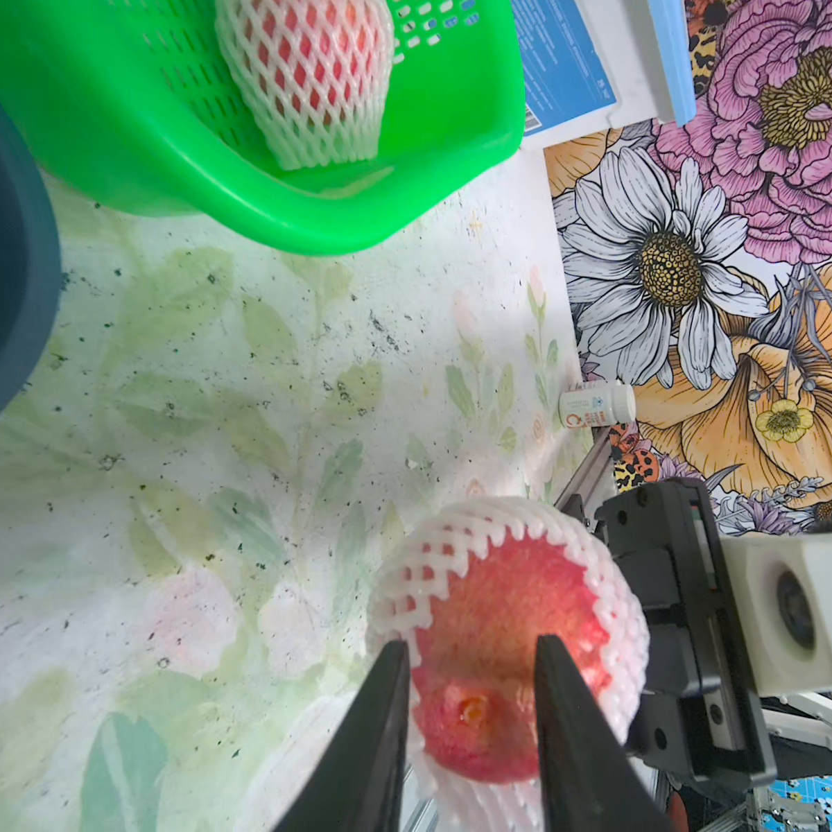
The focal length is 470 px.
Taken left-right from the claw, the green basket at (331,224) is located 4.0 centimeters to the left.
The up/down offset of the green basket at (331,224) from the tool axis, in the gripper's own frame, is 7.1 centimeters up.
To line the gripper up with the smooth red apple at (496,612), it should move 0.4 centimeters to the right and 0.2 centimeters up.
